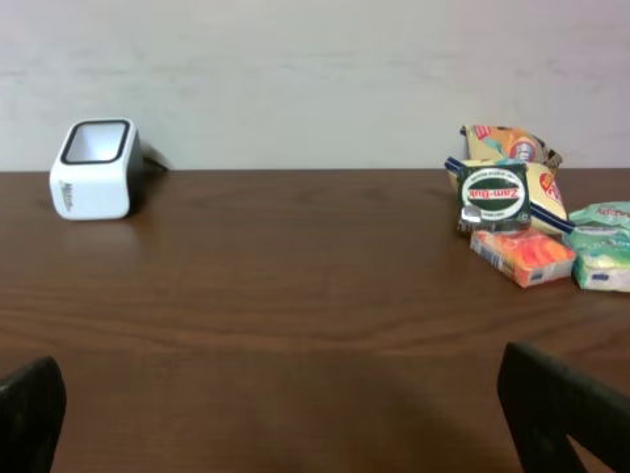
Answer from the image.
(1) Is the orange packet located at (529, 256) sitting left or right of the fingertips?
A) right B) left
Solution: A) right
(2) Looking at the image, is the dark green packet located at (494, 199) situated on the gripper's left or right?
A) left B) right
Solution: B) right
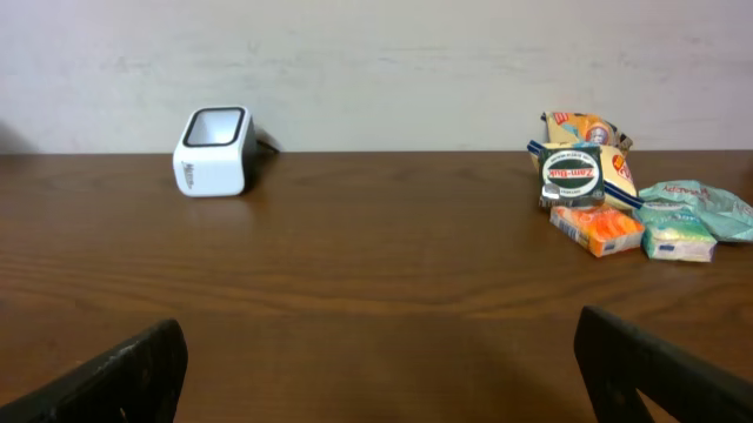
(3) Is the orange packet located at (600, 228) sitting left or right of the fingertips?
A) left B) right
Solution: B) right
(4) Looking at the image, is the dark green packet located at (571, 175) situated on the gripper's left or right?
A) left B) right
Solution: B) right
